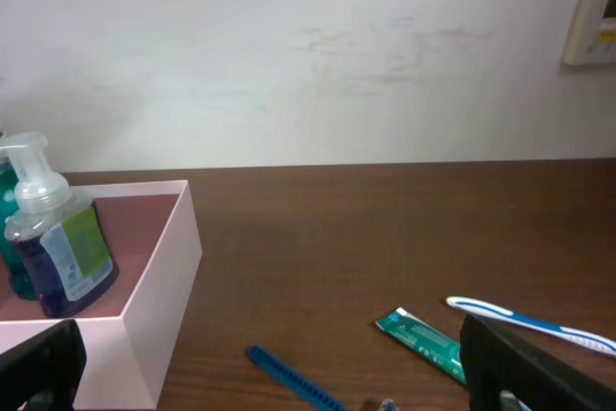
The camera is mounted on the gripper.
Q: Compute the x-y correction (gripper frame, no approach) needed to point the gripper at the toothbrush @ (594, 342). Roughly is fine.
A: The gripper should go 25 centimeters right and 14 centimeters down.
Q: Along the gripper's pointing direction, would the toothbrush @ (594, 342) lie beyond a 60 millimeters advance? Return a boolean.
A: True
